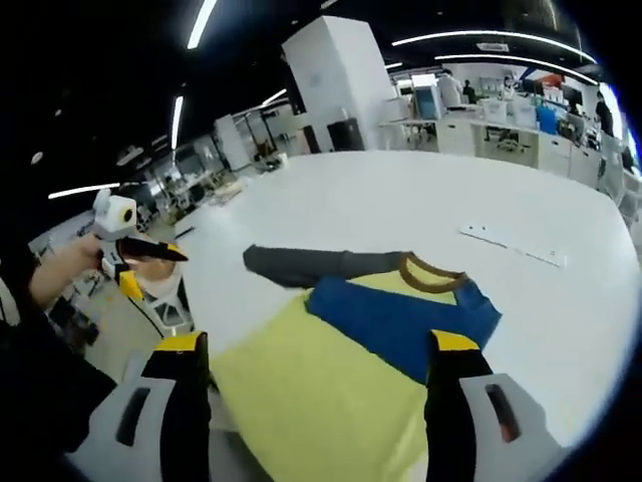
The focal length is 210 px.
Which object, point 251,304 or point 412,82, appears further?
point 412,82

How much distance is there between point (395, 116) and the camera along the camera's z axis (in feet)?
6.93

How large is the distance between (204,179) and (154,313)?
15.561 ft

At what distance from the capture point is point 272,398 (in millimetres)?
253

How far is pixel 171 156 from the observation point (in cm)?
464.2

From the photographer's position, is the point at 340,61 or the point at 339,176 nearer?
the point at 339,176

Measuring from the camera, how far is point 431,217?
1.597 feet

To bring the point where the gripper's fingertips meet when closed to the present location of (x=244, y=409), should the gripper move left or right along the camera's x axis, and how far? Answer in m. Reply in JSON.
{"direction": "left", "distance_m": 0.125}

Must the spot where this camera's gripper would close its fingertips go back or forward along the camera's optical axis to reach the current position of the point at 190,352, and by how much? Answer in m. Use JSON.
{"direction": "back", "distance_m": 0.048}

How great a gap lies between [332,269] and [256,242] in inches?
12.80

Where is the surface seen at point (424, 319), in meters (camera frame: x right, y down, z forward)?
(0.166, 0.120, 0.283)

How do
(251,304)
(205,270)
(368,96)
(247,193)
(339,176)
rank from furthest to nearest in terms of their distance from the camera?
(368,96) > (247,193) > (339,176) > (205,270) > (251,304)

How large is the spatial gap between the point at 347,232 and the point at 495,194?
48.3 centimetres

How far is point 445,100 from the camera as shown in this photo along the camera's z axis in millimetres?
2710

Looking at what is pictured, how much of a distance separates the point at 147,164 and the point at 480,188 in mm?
6845

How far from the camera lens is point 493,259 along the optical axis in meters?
0.31

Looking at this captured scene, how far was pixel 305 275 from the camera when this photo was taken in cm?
46.2

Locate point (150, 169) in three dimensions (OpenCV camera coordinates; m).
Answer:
(-4.726, -2.075, 4.410)

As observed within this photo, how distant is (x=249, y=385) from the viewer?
0.28 m

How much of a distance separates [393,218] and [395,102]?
7.406ft

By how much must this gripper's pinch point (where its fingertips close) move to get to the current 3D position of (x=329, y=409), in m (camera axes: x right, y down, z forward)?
(0.005, 0.169, 0.093)

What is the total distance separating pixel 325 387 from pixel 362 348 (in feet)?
0.26

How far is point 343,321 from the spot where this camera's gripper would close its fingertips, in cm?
22.5

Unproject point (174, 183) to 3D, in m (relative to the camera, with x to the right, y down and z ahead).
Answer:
(-4.072, -1.676, 4.890)

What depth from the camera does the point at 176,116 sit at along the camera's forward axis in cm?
351.0

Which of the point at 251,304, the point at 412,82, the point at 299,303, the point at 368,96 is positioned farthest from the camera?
the point at 412,82

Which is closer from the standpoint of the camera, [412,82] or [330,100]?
[330,100]
